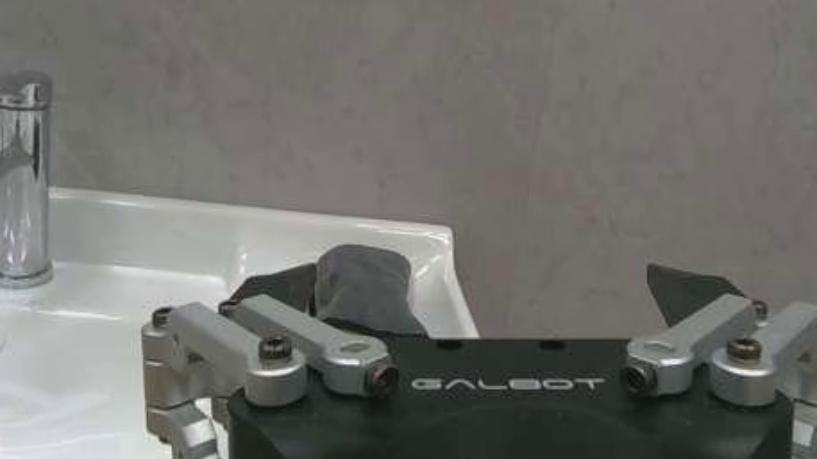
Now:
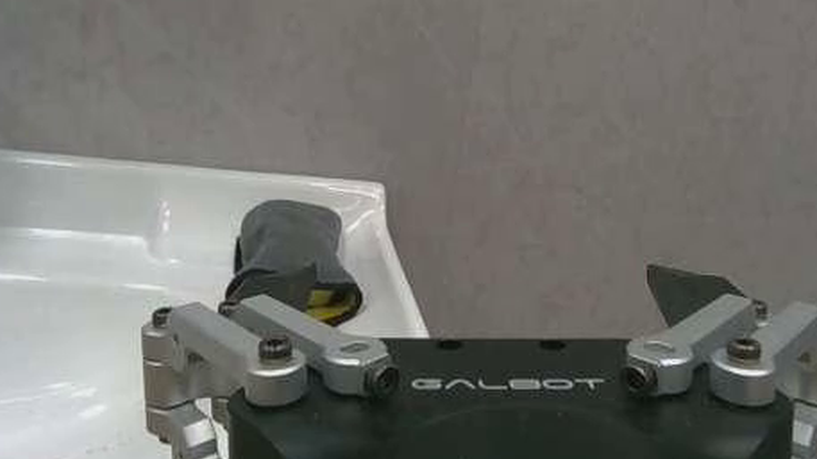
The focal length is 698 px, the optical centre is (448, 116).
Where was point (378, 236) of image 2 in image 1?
[446, 280]
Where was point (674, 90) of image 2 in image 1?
[744, 136]
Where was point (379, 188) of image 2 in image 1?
[448, 232]
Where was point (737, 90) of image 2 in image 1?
[810, 136]
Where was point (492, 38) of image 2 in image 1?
[560, 85]
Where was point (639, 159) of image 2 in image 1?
[707, 205]
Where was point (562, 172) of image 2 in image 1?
[628, 217]
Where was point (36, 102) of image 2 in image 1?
[125, 146]
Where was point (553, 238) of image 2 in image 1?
[619, 282]
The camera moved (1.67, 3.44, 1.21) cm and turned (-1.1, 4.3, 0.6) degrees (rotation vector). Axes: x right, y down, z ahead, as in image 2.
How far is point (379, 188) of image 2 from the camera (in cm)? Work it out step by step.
Match in image 1: (448, 232)
Lens distortion: small
Without the rotation = (448, 232) rotated by (1.1, -4.3, -0.6) degrees = (397, 219)
Shift in y = 219 - 188 = 31 px
Pixels from centre = 219 - 116 = 103 px
Depth = (focal length * move down - pixels from centre * move ahead) / shift = (698 * 3.44 - 103 * 1.21) / 31 = (2401.12 - 124.63) / 31 = 2276.49 / 31 = 73.4 cm
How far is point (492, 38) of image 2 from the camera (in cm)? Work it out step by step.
Match in image 1: (560, 85)
Lens distortion: small
Without the rotation = (560, 85) rotated by (1.1, -4.3, -0.6) degrees = (506, 71)
Shift in y = 71 - 38 = 33 px
Pixels from centre = 71 - 116 = -45 px
Depth = (focal length * move down - pixels from centre * move ahead) / shift = (698 * 3.44 - (-45) * 1.21) / 33 = (2401.12 - (-54.45)) / 33 = 2455.57 / 33 = 74.4 cm
